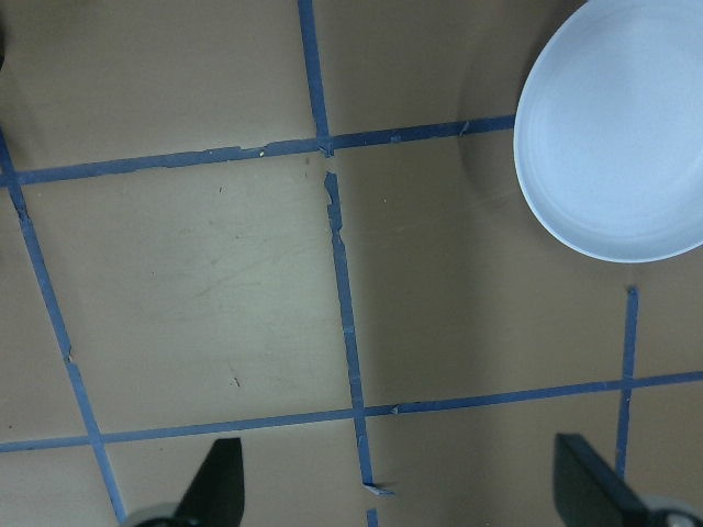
plate pixel - (610, 132)
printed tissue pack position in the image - Can't see any printed tissue pack
